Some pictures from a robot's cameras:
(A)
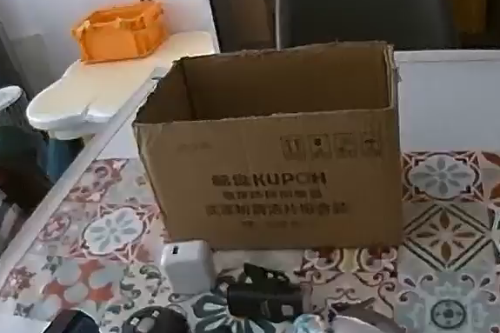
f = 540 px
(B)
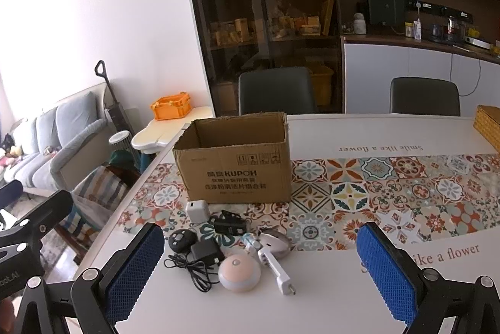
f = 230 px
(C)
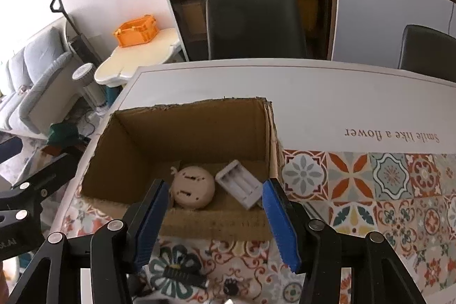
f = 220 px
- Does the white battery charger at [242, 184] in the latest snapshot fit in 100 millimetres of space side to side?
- yep
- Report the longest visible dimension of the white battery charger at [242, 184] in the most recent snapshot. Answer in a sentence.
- It's 79 millimetres long.
